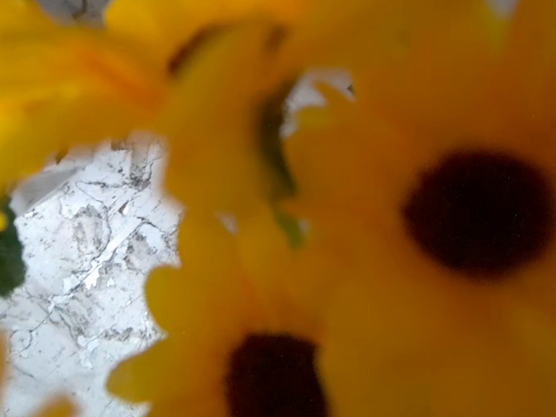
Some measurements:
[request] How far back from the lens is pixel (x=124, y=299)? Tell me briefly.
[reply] 19.0 cm, roughly.
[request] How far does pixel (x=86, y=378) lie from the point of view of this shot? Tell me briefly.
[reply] I'd estimate 19.5 cm.
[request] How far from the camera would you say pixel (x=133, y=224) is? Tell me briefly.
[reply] I'd say 18.4 cm.
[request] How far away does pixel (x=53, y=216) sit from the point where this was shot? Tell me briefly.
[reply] 17.5 cm.
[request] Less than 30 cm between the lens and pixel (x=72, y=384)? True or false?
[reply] true
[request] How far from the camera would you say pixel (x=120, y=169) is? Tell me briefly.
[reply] The camera is 17.7 cm from pixel (x=120, y=169).
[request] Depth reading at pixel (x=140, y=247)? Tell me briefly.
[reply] Pixel (x=140, y=247) sits about 18.7 cm away.
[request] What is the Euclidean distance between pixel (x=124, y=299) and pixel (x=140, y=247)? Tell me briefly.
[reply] roughly 2.5 cm
